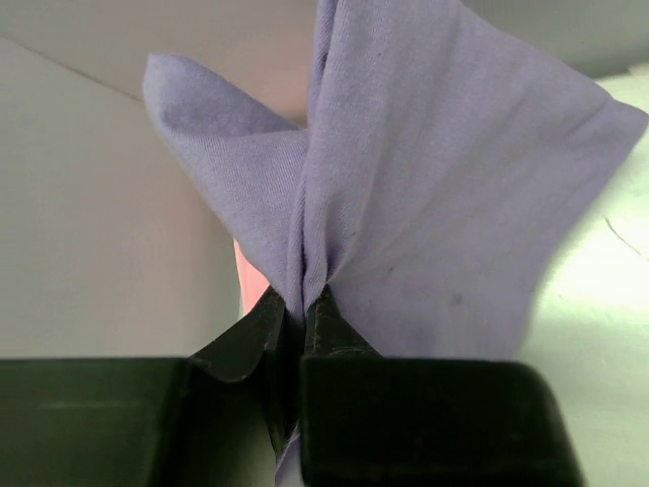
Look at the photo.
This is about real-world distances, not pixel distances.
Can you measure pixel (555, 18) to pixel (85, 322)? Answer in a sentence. A straight line from pixel (555, 18) to pixel (85, 322) would be 39.5 cm long.
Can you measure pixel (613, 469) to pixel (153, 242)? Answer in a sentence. A straight line from pixel (613, 469) to pixel (153, 242) would be 39.2 cm long.
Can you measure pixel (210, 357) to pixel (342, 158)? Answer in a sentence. A straight line from pixel (210, 357) to pixel (342, 158) would be 6.1 cm long.
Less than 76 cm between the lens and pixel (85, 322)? Yes
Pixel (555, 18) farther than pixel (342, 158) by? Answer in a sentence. The depth of pixel (555, 18) exceeds that of pixel (342, 158) by 12.0 cm.
